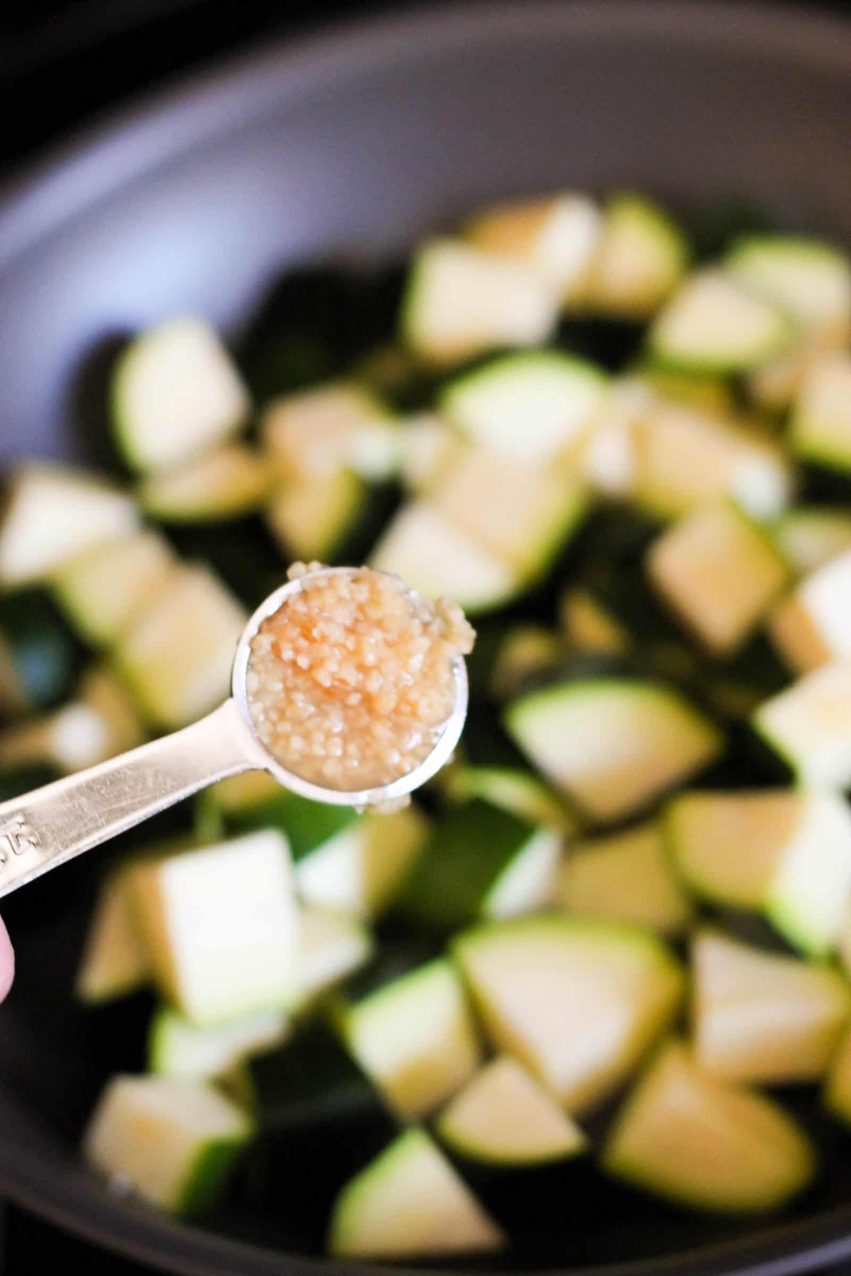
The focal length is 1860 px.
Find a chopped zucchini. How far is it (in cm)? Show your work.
Position in the image: (570, 998)
Endpoints: (453, 949), (660, 1031)
Span in the image = sqrt((660 - 453)**2 + (1031 - 949)**2) = 223 px
Physical span ~ 2.9 cm
Depth = focal length * physical span / span in the image = 1860 * 2.9 / 223 = 24.2 cm
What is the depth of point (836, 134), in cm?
30.5
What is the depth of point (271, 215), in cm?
31.1
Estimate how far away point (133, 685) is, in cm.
27.5
